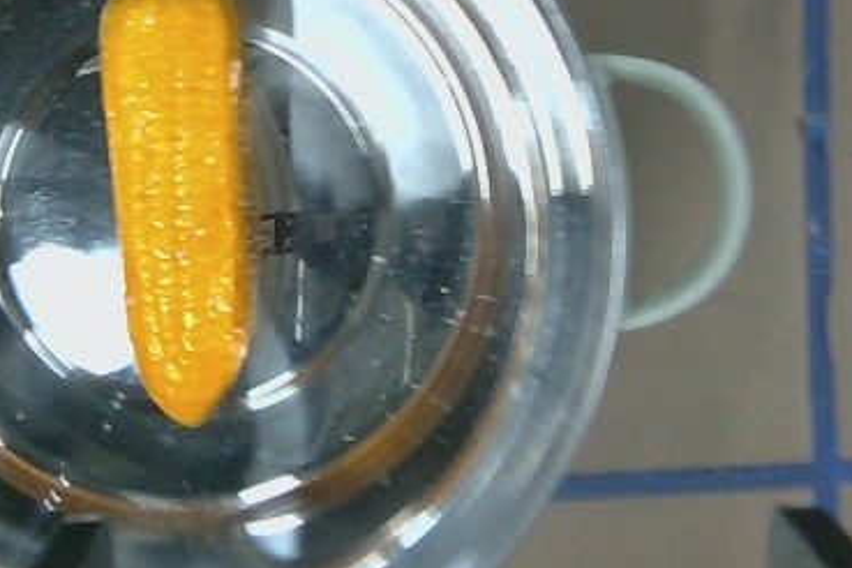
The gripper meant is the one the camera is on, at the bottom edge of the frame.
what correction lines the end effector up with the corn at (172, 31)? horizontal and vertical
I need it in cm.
The move is 6.3 centimetres left and 7.8 centimetres up.
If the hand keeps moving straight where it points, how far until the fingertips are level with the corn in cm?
14.6 centimetres forward.
